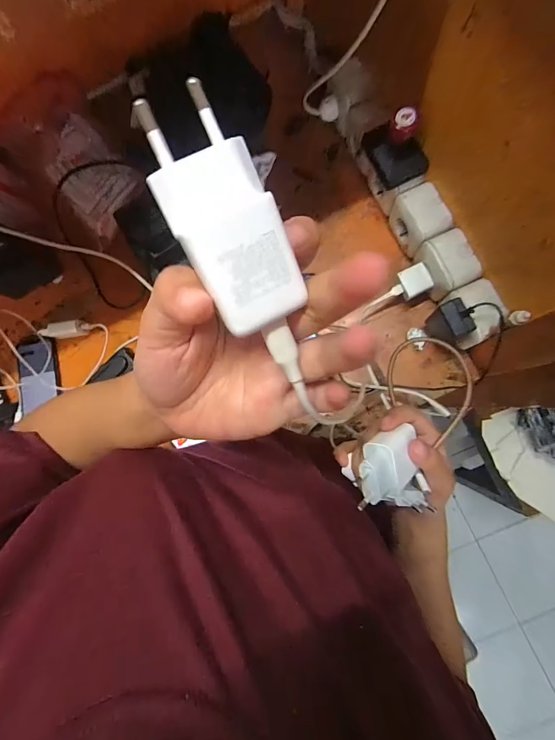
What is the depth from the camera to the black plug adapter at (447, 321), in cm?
47.3
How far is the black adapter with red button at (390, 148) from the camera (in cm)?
47.5
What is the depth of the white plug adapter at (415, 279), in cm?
51.6
